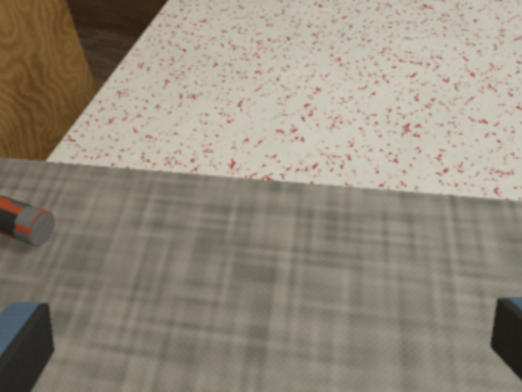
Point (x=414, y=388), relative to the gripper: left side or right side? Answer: Confirmed: right.
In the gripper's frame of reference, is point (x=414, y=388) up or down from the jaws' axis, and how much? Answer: About 6.1 centimeters down.
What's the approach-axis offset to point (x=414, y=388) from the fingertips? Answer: I'd say 5.9 centimeters.
